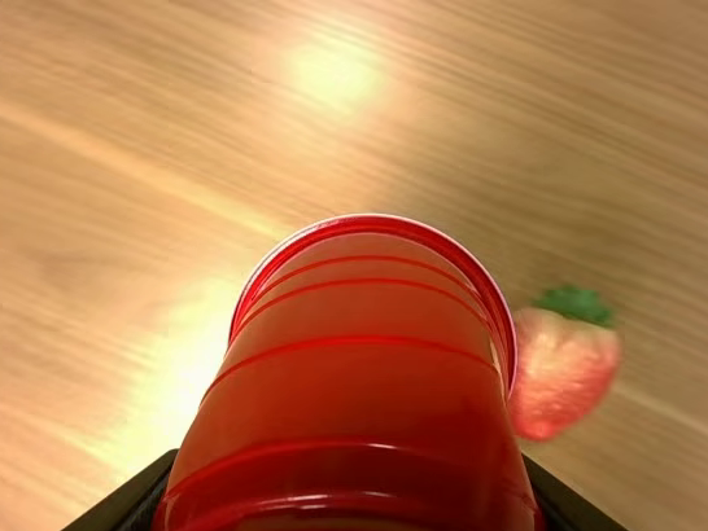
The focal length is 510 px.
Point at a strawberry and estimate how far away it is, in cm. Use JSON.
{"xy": [566, 339], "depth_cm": 23.9}
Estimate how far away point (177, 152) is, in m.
0.282
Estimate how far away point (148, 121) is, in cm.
28.1
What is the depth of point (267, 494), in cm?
6.4
